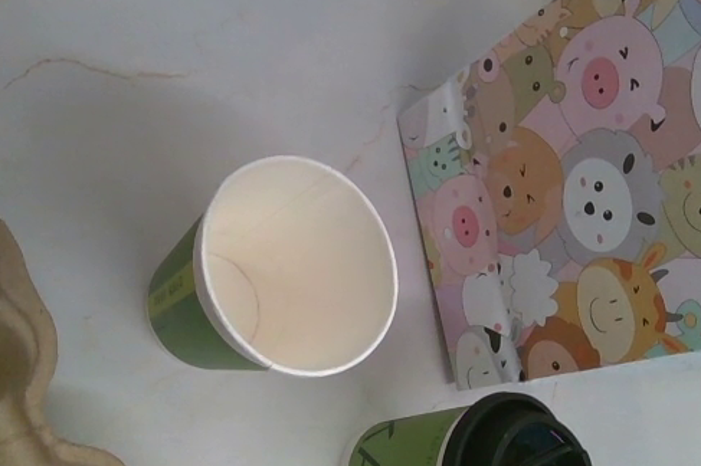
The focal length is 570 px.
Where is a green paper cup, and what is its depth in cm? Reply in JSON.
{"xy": [282, 284], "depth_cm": 30.2}
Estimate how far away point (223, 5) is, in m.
0.35
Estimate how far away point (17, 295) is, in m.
0.21
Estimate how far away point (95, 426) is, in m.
0.26
